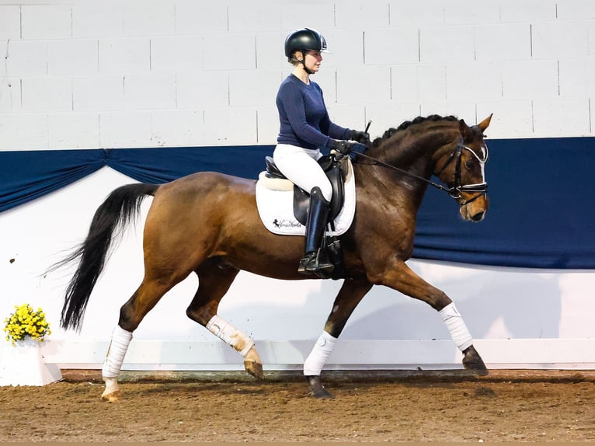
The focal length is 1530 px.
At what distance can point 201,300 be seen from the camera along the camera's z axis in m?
10.5

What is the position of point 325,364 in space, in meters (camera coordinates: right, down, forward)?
(0.21, 1.05, 11.38)

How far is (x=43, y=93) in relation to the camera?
12680mm

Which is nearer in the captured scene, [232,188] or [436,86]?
[232,188]

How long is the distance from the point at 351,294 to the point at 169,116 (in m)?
3.08

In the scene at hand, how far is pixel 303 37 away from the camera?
30.9 ft

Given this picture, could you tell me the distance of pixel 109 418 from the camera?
28.7 ft

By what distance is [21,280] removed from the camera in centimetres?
1261

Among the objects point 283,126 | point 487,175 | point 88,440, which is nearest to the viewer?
point 88,440

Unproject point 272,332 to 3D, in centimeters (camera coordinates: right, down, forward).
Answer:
(-20, 87, 1218)

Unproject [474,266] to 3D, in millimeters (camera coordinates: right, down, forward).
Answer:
(1380, 335, 11867)

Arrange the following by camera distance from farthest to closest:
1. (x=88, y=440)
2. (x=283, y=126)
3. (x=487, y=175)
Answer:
1. (x=487, y=175)
2. (x=283, y=126)
3. (x=88, y=440)

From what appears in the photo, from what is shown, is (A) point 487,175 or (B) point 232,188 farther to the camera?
(A) point 487,175

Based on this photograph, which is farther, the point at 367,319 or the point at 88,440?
the point at 367,319

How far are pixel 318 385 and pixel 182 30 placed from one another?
371 centimetres

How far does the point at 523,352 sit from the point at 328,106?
269cm

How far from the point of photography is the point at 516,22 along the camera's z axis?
11875 mm

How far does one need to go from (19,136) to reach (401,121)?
3.23 m

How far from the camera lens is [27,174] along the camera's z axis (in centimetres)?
1256

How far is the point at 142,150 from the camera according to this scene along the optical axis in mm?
12297

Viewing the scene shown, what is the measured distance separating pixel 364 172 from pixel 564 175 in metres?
2.57

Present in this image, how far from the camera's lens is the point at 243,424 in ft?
27.1

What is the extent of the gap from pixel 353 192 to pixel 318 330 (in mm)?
2779
